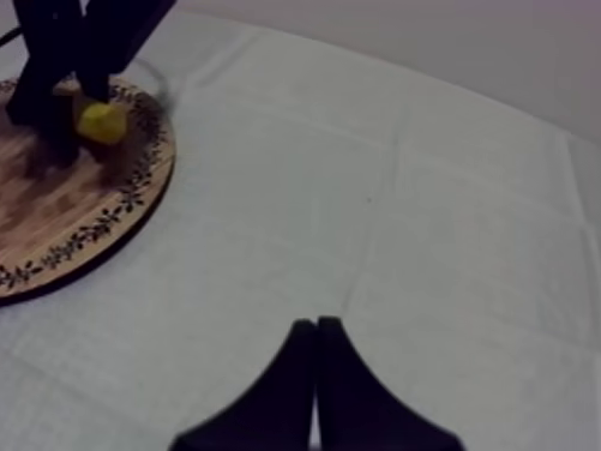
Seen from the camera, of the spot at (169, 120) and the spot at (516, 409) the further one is the spot at (169, 120).
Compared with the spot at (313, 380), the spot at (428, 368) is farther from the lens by 20.4 centimeters.
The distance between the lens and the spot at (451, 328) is 32.1 centimeters.
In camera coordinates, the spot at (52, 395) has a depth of 23.4 centimeters.
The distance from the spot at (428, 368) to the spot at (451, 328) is 4.1 centimeters.
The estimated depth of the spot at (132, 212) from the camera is 32.9 centimeters.
